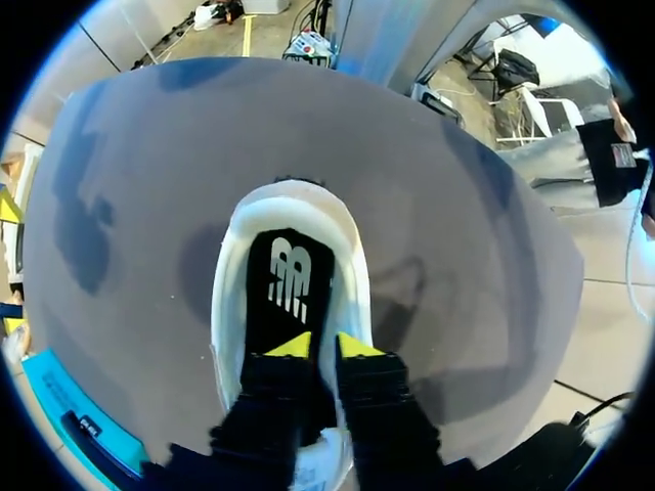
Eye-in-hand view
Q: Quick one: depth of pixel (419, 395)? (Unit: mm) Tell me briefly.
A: Pixel (419, 395) appears at a camera distance of 203 millimeters.
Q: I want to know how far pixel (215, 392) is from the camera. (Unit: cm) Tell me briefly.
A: The range from the camera to pixel (215, 392) is 17.7 centimeters.
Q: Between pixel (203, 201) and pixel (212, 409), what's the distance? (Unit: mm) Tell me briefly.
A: Between pixel (203, 201) and pixel (212, 409), the distance is 234 millimeters.
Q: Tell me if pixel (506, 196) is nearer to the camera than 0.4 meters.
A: Yes.
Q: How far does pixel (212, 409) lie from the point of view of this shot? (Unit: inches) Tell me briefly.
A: Pixel (212, 409) has a depth from the camera of 6.9 inches.
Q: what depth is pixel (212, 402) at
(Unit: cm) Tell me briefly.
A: The depth of pixel (212, 402) is 17.6 centimeters.
